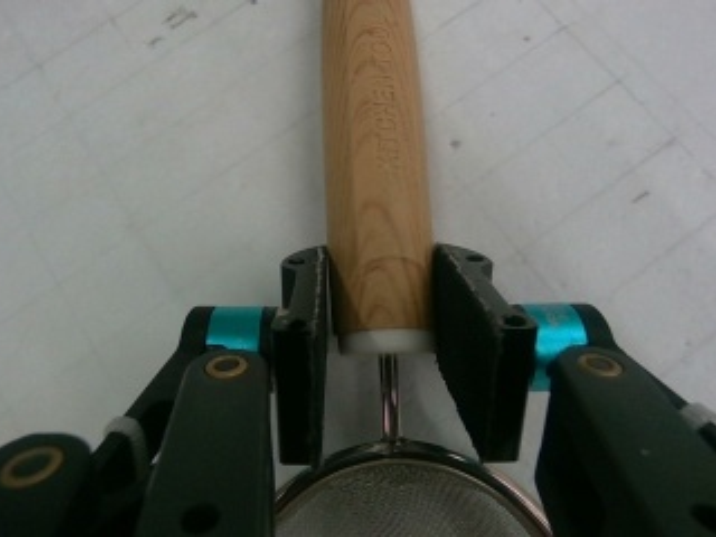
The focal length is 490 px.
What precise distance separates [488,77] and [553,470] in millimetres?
97

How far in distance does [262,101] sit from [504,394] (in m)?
0.095

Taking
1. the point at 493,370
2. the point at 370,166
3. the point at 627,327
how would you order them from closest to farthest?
the point at 493,370
the point at 370,166
the point at 627,327

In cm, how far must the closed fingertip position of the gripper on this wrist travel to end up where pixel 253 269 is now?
2.8

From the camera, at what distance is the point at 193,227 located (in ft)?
0.390

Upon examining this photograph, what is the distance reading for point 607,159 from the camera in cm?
12.1

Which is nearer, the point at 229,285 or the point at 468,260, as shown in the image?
the point at 468,260

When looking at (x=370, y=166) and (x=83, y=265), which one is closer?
(x=370, y=166)

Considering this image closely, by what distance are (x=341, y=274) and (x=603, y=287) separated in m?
0.065

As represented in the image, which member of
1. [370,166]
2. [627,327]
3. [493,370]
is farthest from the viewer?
[627,327]

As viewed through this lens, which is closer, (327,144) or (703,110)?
(327,144)

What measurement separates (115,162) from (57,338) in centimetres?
4.7

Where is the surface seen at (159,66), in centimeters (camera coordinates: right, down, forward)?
(-5.4, -5.5, 12.9)

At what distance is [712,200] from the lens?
118mm

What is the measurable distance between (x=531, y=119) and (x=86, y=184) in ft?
0.376

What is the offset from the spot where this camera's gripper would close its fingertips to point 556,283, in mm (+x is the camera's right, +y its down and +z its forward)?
(43, -3, 2)

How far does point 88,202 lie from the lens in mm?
121

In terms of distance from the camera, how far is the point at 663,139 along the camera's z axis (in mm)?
121

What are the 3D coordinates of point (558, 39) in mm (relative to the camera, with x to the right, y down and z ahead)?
(52, -59, 128)

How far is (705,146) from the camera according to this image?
0.121m

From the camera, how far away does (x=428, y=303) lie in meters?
0.086

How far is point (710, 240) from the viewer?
0.116m

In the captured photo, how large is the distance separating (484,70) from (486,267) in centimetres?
6.6

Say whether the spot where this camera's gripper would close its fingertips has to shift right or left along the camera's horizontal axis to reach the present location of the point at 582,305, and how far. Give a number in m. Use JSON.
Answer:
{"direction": "right", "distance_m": 0.033}

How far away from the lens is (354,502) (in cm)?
9.2

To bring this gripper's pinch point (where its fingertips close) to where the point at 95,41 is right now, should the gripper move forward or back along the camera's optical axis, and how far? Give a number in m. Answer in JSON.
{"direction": "forward", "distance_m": 0.019}

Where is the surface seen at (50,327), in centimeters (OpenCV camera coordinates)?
(-7.5, 1.4, 11.4)
